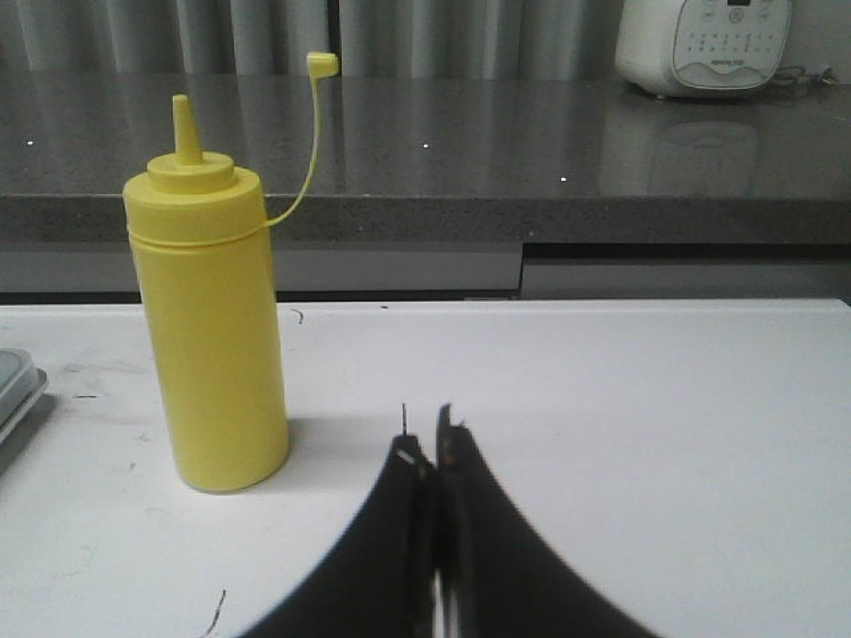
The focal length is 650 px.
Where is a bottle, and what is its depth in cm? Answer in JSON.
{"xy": [196, 212], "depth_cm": 28.4}
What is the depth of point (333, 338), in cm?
50.9
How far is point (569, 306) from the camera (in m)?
0.565
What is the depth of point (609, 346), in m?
0.505
